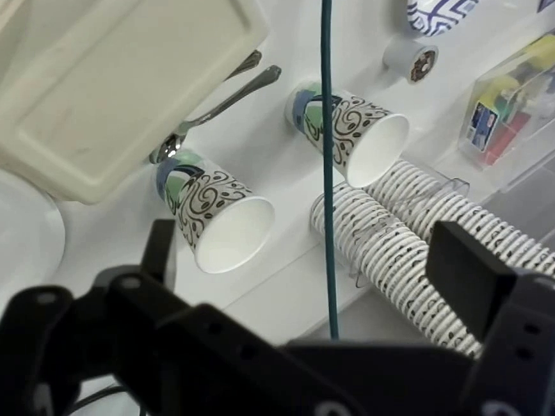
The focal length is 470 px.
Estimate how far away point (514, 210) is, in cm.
78.7
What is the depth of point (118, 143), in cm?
33.1
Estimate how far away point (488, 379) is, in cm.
7.5
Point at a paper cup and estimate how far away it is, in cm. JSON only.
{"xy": [225, 216], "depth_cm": 39.5}
